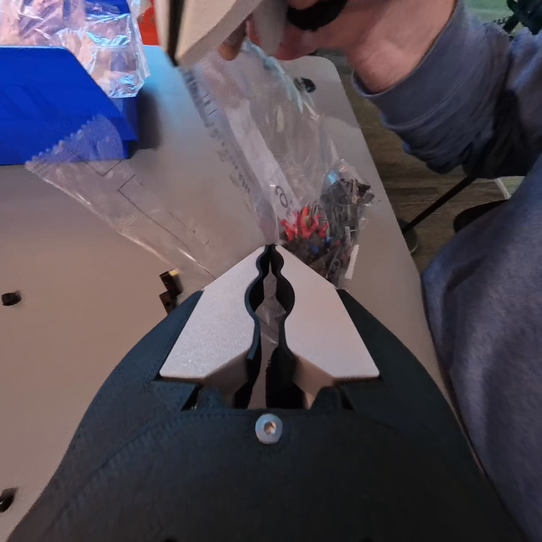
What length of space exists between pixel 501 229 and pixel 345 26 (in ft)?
0.679

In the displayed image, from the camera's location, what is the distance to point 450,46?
0.190 m

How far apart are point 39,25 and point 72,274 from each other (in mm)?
246

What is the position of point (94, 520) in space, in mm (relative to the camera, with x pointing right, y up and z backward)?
(-30, -42, -38)

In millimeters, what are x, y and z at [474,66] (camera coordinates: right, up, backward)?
(190, 190, -212)

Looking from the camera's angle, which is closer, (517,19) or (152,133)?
(152,133)

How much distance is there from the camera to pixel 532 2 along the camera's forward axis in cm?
156.7

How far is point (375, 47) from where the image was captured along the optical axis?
0.183 m

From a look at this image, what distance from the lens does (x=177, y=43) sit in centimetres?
7.9

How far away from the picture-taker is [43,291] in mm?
190

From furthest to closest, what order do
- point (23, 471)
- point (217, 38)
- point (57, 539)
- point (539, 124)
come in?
point (539, 124) → point (23, 471) → point (217, 38) → point (57, 539)

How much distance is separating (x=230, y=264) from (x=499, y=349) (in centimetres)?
22.5

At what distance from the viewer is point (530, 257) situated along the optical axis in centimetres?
16.9

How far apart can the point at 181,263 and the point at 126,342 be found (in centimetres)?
7.9

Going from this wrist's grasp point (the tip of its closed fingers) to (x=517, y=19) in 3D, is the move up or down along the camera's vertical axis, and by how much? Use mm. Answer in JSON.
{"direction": "up", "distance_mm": 1914}

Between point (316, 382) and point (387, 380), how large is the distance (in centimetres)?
1.9

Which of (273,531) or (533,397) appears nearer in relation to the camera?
(273,531)

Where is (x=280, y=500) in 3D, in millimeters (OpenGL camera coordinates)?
(2, -40, -40)

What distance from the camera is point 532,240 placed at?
0.565ft

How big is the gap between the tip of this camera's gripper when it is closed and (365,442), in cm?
11.8

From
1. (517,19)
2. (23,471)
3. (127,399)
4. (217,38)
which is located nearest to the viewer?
(127,399)

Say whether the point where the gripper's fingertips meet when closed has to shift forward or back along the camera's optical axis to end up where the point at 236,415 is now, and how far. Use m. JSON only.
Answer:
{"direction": "back", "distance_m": 0.100}

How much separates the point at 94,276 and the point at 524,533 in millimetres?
376

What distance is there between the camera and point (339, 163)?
16.9cm

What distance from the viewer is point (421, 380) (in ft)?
0.204

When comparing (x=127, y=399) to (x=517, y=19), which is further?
(x=517, y=19)

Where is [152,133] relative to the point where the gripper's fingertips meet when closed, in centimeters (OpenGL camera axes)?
(-14.1, 14.8, -11.8)
